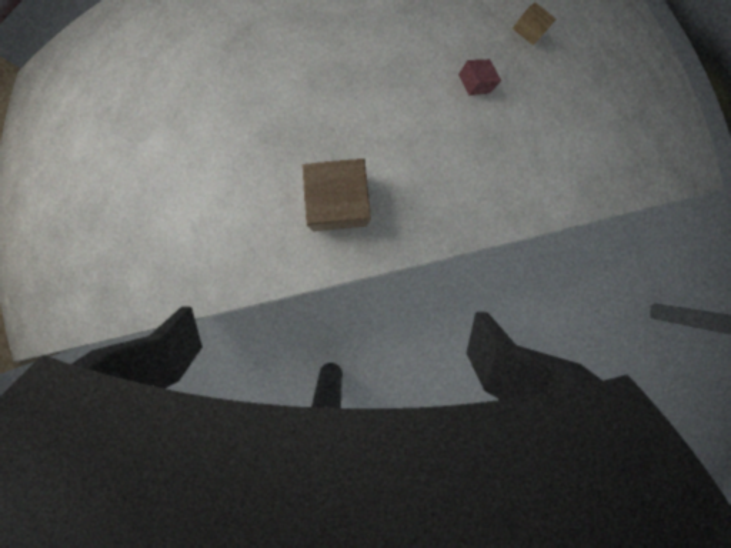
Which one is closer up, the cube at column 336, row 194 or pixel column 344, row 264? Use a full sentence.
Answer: Measured from the camera, the closer of the cube at column 336, row 194 and pixel column 344, row 264 is the cube at column 336, row 194.
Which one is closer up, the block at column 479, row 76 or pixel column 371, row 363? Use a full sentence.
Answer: Measured from the camera, the closer of the block at column 479, row 76 and pixel column 371, row 363 is the block at column 479, row 76.
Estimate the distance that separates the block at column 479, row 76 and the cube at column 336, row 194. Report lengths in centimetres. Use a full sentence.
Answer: The distance separating the block at column 479, row 76 and the cube at column 336, row 194 is roughly 18.3 cm.
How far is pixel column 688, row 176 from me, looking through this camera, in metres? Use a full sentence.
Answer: The camera sees pixel column 688, row 176 at a depth of 0.282 m.
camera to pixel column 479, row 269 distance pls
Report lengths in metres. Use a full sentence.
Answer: The depth of pixel column 479, row 269 is 1.147 m.
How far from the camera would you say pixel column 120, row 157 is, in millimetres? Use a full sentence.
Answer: The camera sees pixel column 120, row 157 at a depth of 233 mm.
